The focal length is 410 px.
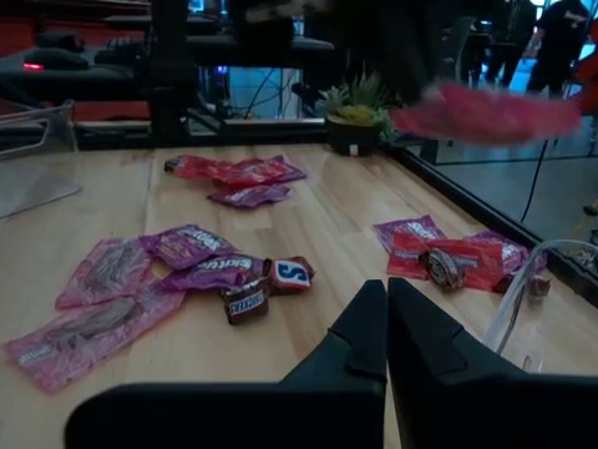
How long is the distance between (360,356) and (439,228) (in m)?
0.42

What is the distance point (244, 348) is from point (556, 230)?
272.8 centimetres

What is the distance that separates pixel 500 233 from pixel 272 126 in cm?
47.3

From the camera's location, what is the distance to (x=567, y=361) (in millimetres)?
282

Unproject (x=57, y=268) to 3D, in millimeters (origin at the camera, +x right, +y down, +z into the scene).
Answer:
(-211, 39, 376)

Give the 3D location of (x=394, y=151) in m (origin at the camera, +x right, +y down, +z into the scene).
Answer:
(0.166, -0.126, 0.695)

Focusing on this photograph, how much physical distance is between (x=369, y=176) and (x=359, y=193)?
70 millimetres

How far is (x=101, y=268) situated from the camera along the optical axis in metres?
0.38

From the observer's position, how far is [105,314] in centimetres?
32.2

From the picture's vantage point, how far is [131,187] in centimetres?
54.0

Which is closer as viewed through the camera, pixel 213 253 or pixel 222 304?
pixel 222 304

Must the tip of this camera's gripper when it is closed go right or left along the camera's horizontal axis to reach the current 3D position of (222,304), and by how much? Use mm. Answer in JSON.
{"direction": "left", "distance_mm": 82}

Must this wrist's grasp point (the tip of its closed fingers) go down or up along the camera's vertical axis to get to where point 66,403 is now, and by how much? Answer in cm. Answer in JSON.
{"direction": "down", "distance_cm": 8.8}

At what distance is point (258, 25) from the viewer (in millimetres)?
224

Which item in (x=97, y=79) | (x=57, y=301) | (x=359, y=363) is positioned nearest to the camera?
(x=359, y=363)

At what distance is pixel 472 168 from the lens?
335.9 centimetres

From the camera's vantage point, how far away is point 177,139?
69.3 centimetres

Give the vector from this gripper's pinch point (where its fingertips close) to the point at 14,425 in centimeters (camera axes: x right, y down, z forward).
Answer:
(-18.0, 9.4, 13.3)

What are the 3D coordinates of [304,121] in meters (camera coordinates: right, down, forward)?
(0.013, -0.199, 0.792)

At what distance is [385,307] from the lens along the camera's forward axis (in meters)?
0.09

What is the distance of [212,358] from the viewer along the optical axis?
285mm

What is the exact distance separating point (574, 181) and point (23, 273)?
3.80 m

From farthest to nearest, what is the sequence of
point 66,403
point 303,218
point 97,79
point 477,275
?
point 97,79
point 303,218
point 477,275
point 66,403

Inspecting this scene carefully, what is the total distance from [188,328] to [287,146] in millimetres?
465

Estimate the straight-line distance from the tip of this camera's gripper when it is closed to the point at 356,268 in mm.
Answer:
282

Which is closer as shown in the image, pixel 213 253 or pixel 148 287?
pixel 148 287

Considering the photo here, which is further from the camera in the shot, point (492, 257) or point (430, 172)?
point (430, 172)
